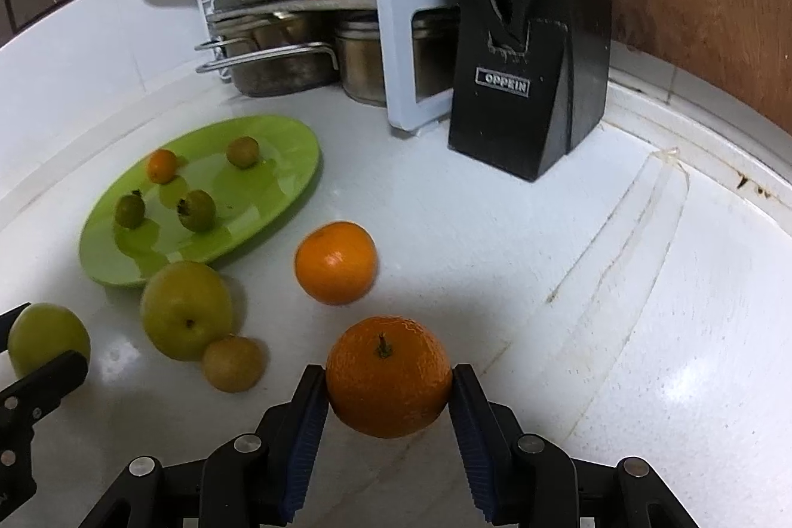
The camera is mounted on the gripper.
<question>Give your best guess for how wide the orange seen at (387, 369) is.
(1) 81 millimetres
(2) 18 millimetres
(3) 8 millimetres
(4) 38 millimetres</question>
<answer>(4)</answer>
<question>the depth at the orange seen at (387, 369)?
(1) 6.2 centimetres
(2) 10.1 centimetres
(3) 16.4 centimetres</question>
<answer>(2)</answer>
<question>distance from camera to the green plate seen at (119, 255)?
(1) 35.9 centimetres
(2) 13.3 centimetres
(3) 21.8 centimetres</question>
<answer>(3)</answer>
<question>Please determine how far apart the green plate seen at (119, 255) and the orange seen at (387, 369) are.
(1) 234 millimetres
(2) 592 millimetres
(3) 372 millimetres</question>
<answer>(1)</answer>
